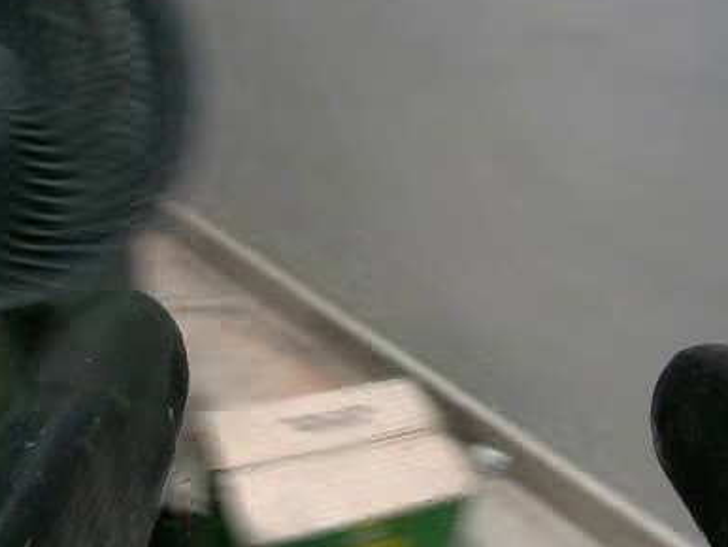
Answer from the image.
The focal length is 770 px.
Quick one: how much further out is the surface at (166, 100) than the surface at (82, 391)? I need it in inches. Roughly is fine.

about 15 inches

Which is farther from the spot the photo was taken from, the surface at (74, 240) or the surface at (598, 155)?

the surface at (598, 155)

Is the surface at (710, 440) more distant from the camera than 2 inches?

yes

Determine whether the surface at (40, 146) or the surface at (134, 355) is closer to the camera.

the surface at (134, 355)

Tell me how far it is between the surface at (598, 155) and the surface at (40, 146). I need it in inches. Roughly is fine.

about 23 inches

